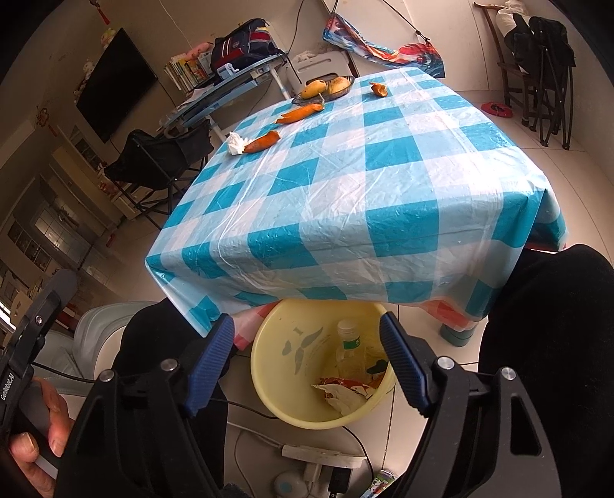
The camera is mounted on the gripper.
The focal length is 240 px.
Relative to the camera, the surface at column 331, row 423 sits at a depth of 9 inches.
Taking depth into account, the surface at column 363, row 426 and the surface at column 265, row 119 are 29 inches apart.
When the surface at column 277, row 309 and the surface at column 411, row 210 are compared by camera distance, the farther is the surface at column 277, row 309.
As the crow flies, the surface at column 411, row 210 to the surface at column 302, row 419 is 11 inches.
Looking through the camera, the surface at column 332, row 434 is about 16 inches away.
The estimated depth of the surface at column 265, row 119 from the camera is 19 inches.
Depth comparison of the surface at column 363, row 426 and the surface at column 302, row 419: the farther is the surface at column 363, row 426.
